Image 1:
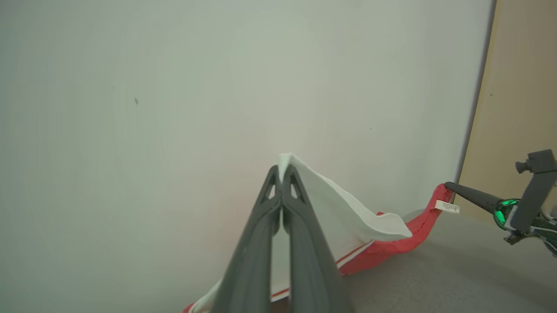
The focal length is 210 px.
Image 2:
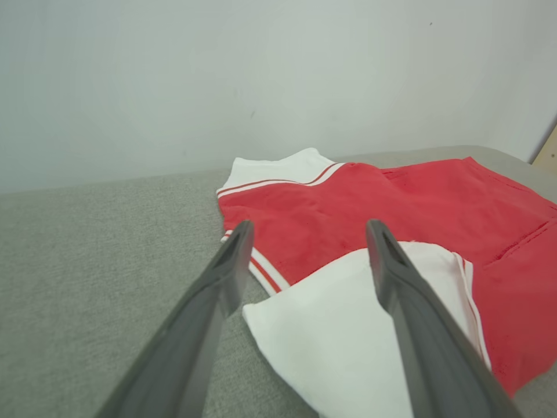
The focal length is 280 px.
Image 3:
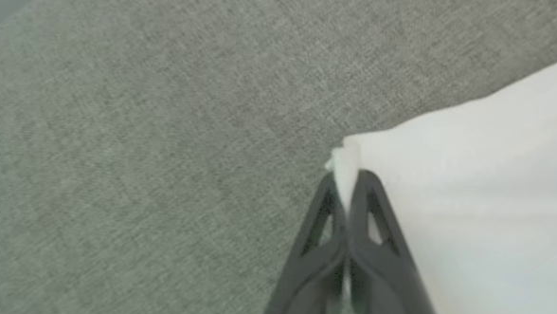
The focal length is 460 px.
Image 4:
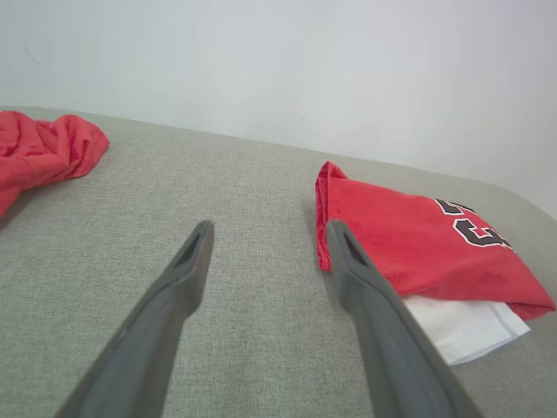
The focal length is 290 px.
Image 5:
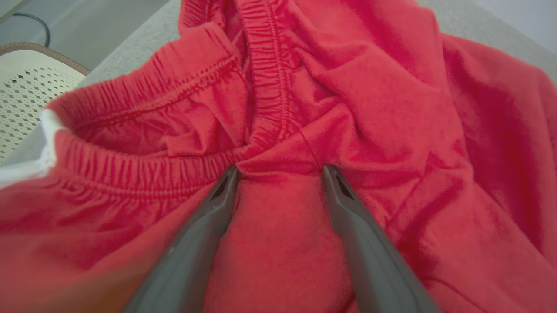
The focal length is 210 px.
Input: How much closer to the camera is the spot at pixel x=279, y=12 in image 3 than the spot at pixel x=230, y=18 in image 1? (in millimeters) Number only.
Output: 204
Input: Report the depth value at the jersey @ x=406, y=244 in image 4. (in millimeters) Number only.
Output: 245
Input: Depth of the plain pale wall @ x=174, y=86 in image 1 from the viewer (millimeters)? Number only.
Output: 320
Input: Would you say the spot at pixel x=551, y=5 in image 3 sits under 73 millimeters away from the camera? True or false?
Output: False
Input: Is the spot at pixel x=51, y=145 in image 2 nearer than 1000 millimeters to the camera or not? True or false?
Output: True
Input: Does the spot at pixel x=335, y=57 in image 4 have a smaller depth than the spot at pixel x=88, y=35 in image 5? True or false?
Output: False
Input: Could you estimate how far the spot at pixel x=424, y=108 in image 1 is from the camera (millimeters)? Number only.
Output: 758
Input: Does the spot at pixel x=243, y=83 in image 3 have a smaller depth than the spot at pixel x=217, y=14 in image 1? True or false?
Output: True
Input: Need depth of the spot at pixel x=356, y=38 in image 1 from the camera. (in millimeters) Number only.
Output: 522
